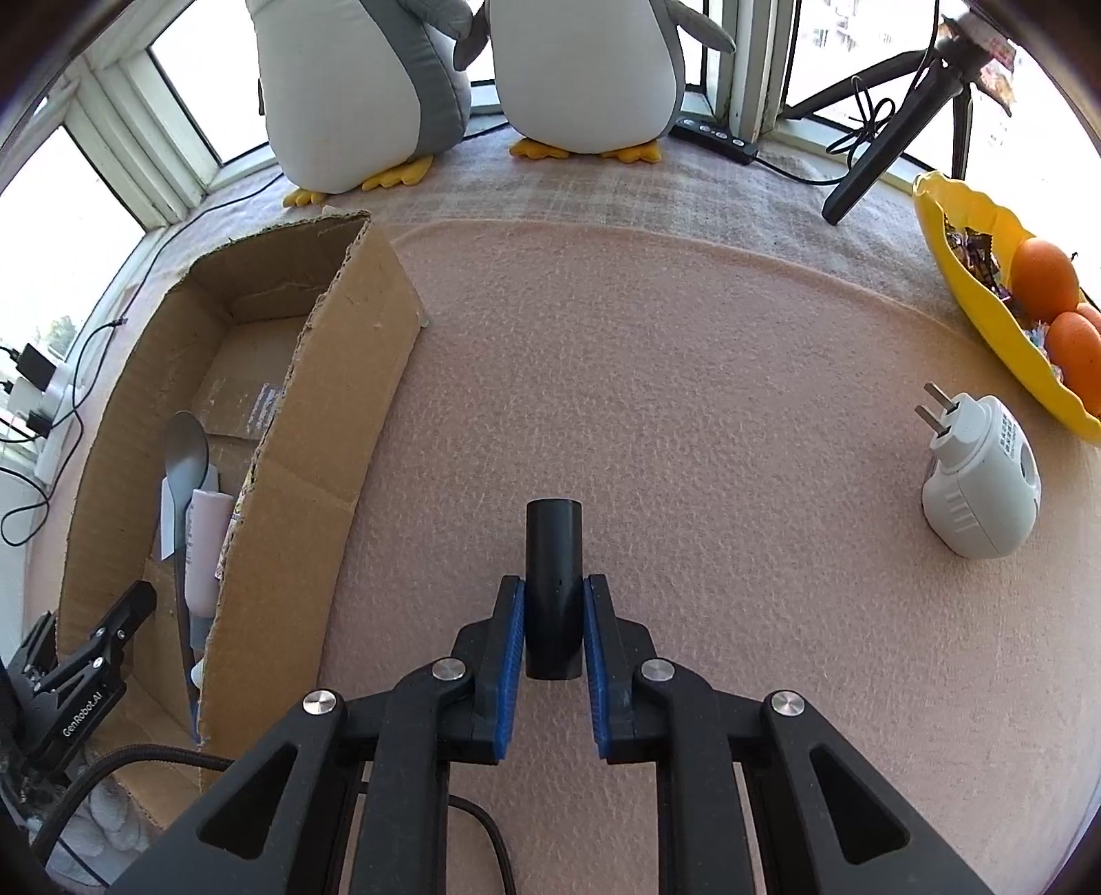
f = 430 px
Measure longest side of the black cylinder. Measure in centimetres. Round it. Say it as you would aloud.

Five centimetres

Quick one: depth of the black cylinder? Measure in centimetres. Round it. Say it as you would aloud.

Eleven centimetres

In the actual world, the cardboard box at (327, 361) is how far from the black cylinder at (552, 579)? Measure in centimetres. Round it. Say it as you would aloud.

Ten centimetres

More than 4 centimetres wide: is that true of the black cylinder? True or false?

False

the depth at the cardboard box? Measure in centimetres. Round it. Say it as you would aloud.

Twelve centimetres

